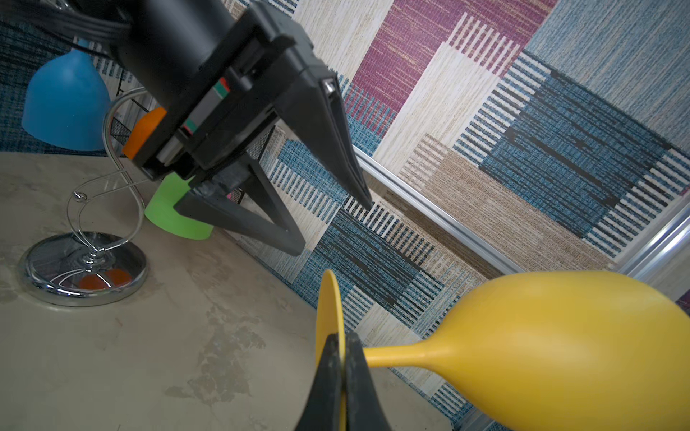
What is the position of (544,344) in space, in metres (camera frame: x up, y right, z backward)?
(-0.052, 0.086, -0.102)

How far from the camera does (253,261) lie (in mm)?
662

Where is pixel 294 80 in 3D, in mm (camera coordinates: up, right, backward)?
(48, -18, -94)

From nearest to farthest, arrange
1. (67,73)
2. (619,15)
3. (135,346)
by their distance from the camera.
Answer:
(67,73) → (135,346) → (619,15)

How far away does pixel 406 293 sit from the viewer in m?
0.629

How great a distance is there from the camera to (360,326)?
2.186 feet

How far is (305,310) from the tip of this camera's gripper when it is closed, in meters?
0.568

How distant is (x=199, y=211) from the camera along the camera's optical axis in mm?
134

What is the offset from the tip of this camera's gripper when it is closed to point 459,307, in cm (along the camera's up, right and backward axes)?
(0.3, 6.4, -3.5)

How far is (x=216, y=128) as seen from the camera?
0.353ft

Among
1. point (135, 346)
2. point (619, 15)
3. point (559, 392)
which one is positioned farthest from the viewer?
point (619, 15)

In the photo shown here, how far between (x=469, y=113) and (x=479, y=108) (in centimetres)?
2.0

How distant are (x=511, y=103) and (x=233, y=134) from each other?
0.591 meters

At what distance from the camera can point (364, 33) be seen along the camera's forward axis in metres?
0.549

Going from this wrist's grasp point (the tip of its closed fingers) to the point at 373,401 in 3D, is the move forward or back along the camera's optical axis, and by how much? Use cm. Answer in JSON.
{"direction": "back", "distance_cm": 3.1}

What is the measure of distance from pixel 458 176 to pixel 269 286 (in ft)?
1.711

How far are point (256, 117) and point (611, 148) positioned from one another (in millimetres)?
686

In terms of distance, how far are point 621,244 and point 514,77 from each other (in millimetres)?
391

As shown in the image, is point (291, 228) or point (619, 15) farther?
point (619, 15)

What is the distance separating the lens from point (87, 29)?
94mm

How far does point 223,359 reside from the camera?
406 mm

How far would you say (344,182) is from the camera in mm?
130

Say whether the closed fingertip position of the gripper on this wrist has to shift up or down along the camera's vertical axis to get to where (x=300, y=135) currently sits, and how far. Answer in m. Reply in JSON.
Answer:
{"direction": "up", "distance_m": 0.083}

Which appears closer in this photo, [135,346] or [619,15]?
[135,346]

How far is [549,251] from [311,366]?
0.564 m

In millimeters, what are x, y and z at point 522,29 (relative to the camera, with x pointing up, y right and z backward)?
(338, 357, -477)

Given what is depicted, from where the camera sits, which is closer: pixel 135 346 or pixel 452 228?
pixel 135 346
